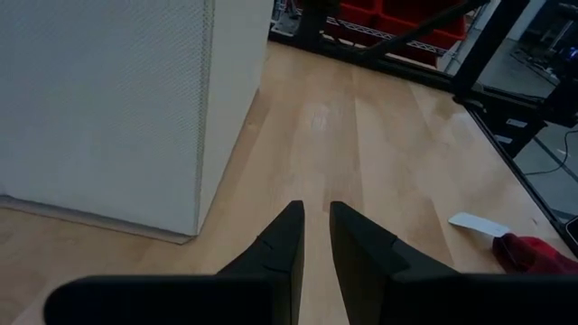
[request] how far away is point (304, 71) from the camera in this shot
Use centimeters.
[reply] Estimated at 53.7 centimeters.
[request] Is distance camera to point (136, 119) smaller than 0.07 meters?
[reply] no
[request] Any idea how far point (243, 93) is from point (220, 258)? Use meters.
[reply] Close to 0.156 meters.
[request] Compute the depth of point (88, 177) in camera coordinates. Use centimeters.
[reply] Around 19.0 centimeters.
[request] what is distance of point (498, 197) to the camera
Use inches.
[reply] Maybe 14.6 inches.
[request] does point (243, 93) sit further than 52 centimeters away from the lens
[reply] no
